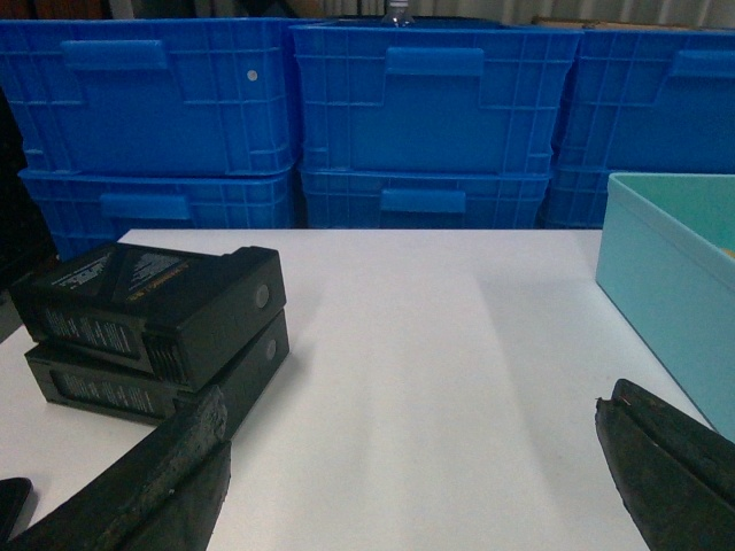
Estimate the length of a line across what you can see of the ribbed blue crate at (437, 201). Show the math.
Physical size ≈ 29.5 cm
Endpoints: (306, 197), (539, 205)
Size in pixels = √((539 - 306)² + (205 - 197)²) = 233 px
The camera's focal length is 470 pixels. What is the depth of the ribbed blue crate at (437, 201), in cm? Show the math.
Depth = focal length · physical size / size in pixels = 470 · 29.5 / 233 = 59.5 cm
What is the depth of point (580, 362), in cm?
34.5
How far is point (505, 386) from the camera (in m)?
0.323
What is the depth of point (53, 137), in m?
0.519
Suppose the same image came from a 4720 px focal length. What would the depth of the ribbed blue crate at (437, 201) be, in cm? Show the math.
Depth = focal length · physical size / size in pixels = 4720 · 29.5 / 233 = 597.6 cm
